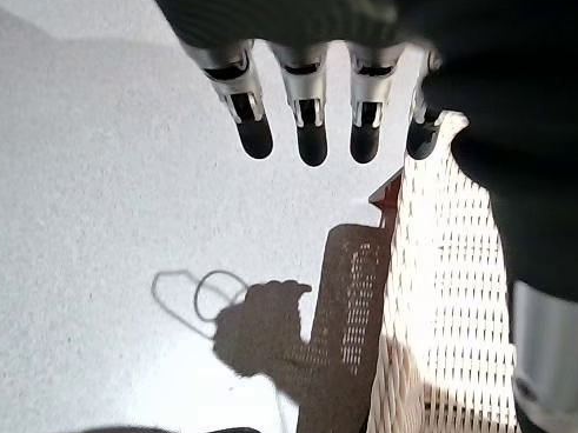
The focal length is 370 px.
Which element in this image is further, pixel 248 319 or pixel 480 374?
pixel 248 319

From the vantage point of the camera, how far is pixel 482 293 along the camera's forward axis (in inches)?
8.74

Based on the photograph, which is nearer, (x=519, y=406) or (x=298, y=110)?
(x=519, y=406)

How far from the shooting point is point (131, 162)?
22.36 inches

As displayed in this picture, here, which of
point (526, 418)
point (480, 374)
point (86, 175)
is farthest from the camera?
point (86, 175)

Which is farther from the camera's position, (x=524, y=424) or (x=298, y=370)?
(x=298, y=370)

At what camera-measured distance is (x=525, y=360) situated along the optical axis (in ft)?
0.25

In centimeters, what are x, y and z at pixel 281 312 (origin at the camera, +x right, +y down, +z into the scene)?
(-1.1, 13.6, 51.1)

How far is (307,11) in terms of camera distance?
72 mm

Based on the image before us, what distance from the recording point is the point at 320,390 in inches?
18.79

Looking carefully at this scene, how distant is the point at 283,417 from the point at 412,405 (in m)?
0.34

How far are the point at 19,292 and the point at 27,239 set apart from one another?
70 millimetres

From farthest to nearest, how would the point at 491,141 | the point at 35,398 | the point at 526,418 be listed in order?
the point at 35,398 → the point at 526,418 → the point at 491,141

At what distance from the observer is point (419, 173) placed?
0.22 metres

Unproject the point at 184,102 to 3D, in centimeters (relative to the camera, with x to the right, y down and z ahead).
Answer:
(-16.4, -17.6, 62.0)

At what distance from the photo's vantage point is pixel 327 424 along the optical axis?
18.19 inches

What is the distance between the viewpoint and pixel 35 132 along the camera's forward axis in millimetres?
568

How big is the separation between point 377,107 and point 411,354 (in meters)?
0.12

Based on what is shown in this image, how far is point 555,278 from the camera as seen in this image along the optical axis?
0.06 m

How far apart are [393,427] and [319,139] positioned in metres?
0.14

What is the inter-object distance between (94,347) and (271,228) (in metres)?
0.28

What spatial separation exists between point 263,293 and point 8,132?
1.378 ft

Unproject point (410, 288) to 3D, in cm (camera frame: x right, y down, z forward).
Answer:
(6.2, 3.7, 18.2)
